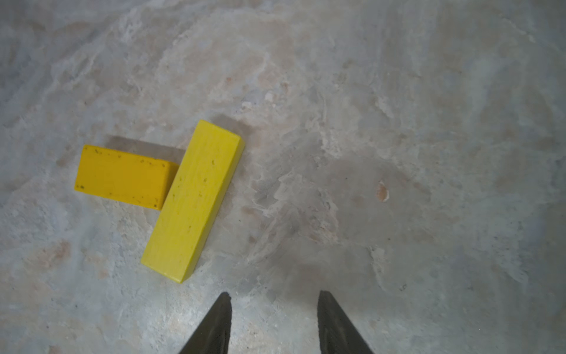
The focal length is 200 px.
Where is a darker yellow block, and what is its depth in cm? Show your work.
Location: (122, 178)
Edge pixels: (78, 166), (170, 187)
Size in the image = sqrt((170 - 78)^2 + (187 - 166)^2) = 94 px
Actual size: about 6.2 cm
Distance from the camera = focal length * actual size / size in the image = 200 * 6.2 / 94 = 13.2 cm
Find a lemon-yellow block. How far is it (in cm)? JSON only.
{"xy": [193, 199], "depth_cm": 12.1}
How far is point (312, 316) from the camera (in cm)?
12.4
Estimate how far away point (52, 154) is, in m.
0.147
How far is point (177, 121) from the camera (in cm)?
14.1
